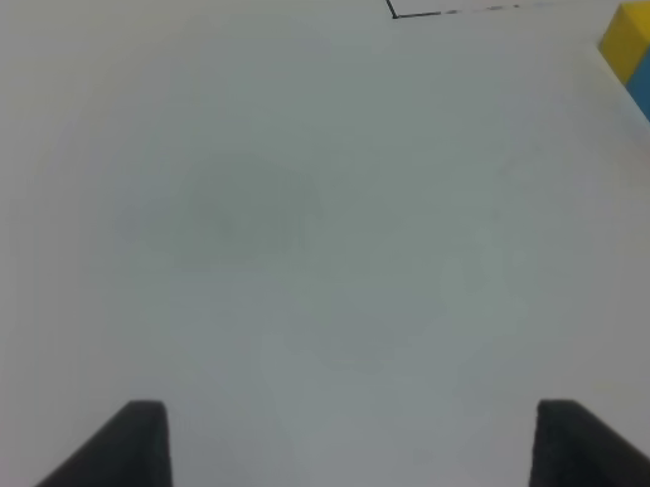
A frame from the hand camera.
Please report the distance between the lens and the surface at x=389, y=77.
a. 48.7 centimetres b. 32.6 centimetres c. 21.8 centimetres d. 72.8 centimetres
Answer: a.
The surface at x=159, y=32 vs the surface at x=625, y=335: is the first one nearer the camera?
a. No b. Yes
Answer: a.
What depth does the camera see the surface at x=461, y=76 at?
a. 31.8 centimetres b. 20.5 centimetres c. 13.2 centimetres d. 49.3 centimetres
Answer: d.
